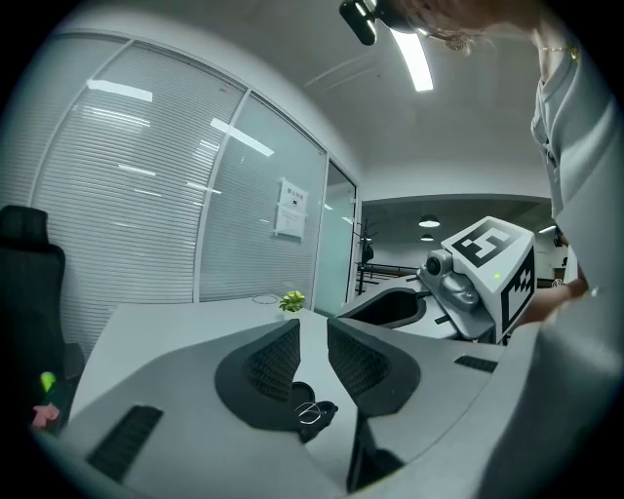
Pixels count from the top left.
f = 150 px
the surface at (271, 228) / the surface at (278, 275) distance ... 15.0 in
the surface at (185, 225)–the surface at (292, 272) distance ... 35.0 in
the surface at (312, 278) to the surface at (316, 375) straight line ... 45.7 in
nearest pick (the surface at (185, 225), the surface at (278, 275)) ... the surface at (185, 225)
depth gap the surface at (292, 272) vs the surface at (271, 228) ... 7.8 in
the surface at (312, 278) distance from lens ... 59.3 in
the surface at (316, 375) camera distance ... 13.7 in
